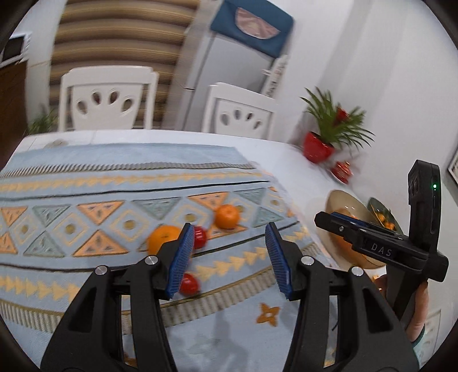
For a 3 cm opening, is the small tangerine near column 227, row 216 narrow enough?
no
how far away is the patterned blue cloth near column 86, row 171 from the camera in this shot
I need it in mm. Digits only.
256
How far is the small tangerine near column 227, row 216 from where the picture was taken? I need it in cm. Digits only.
28.4
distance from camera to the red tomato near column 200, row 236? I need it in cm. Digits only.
23.9
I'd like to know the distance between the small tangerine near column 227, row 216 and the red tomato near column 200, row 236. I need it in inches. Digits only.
2.5
